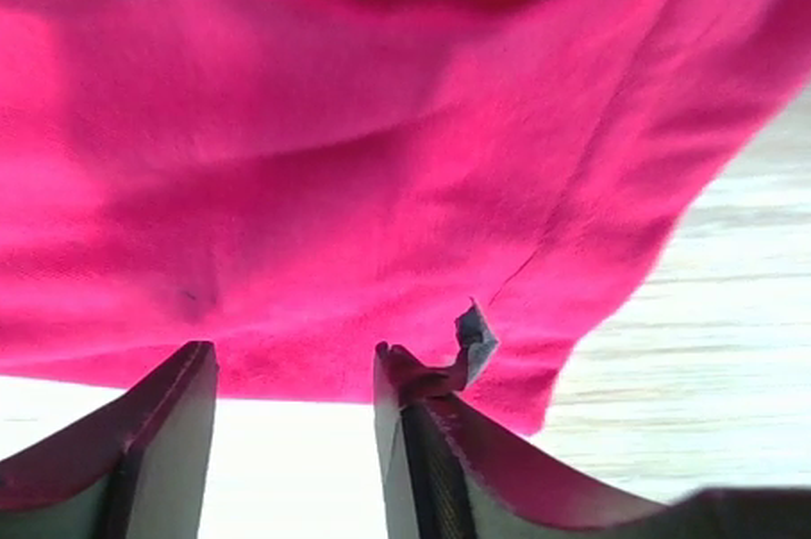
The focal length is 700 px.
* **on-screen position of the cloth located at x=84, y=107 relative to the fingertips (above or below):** above
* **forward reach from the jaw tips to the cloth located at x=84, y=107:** 2.4 centimetres
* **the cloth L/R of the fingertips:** left
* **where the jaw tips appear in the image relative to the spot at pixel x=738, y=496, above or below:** above
